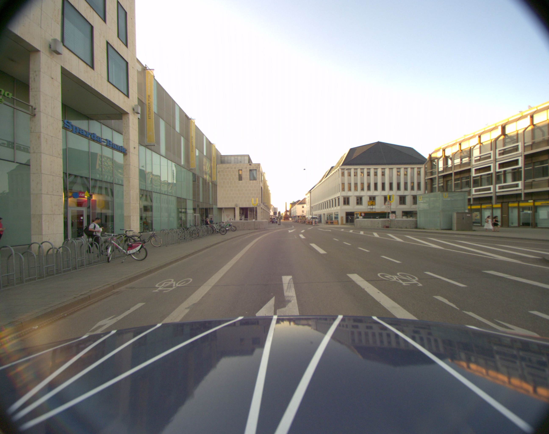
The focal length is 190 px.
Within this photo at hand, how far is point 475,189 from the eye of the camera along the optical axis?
25272 millimetres

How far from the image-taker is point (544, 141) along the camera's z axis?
777 inches

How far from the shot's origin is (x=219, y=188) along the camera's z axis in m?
43.7

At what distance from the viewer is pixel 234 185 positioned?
1717 inches

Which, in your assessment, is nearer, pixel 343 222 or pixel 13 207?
pixel 13 207

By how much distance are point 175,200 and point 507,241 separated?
31.1 metres

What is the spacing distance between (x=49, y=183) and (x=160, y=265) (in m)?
7.45

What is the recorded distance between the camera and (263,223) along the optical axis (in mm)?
26243

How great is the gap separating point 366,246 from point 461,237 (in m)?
9.93

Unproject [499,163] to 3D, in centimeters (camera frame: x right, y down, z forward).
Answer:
(2634, -656, 2267)

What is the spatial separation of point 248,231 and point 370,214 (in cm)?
2534

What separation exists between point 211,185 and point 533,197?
45213 millimetres

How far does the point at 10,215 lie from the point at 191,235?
8.67 metres

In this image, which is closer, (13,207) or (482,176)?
(13,207)

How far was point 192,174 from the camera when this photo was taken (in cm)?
3083

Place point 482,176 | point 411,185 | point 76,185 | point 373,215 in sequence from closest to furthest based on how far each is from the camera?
point 76,185 < point 482,176 < point 373,215 < point 411,185

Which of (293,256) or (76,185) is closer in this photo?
(293,256)

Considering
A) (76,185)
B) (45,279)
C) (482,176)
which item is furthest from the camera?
(482,176)

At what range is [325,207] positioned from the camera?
58458mm

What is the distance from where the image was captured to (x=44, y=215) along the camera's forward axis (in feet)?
28.5

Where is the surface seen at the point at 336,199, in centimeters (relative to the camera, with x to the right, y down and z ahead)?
(1464, -459, 4612)

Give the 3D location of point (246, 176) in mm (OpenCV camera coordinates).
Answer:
(-6634, -9682, 43564)

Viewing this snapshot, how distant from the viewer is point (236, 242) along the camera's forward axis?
1361 centimetres
